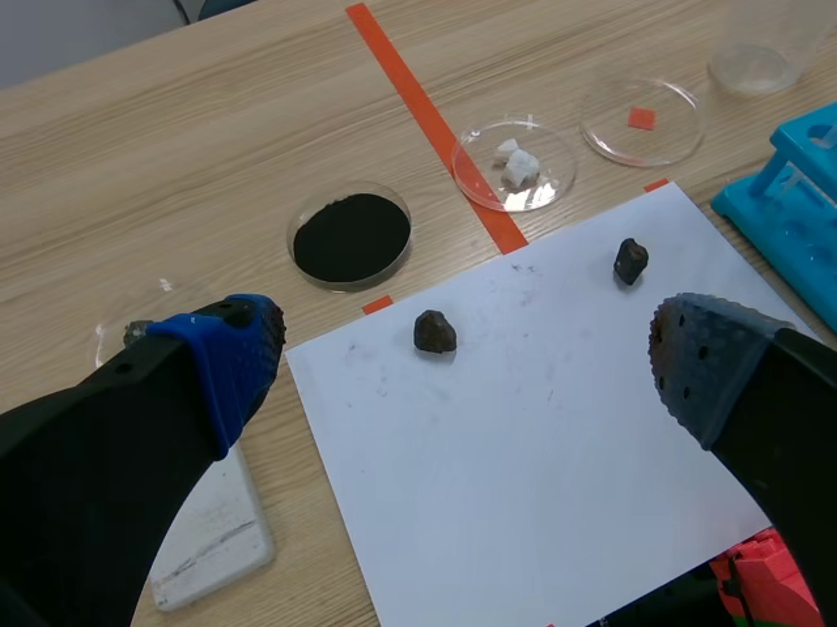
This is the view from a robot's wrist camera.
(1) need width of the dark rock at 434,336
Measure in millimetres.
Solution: Somewhere near 26 millimetres.
